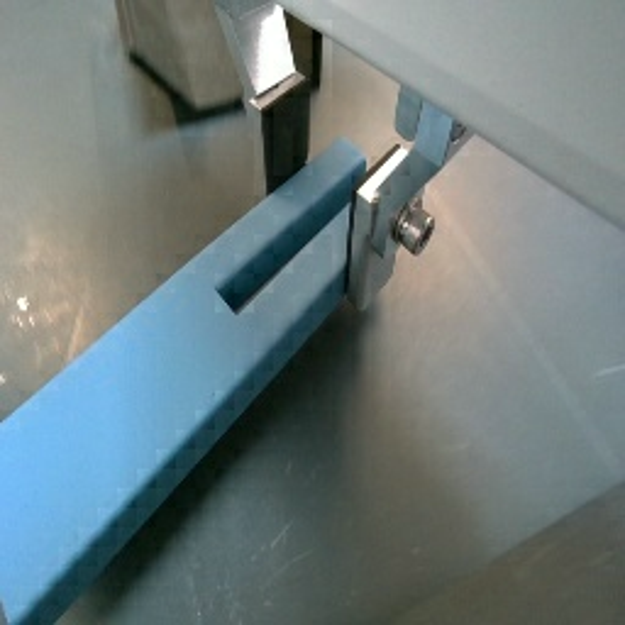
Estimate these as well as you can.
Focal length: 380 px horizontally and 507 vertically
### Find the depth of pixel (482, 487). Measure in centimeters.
about 12.8 cm

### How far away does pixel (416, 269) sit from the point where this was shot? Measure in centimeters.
about 17.1 cm

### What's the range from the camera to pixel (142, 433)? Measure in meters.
about 0.109 m

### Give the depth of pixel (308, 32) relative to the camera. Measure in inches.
about 8.6 in

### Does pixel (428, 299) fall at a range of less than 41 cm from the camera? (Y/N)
Y

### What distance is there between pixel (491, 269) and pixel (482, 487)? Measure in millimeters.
about 77 mm

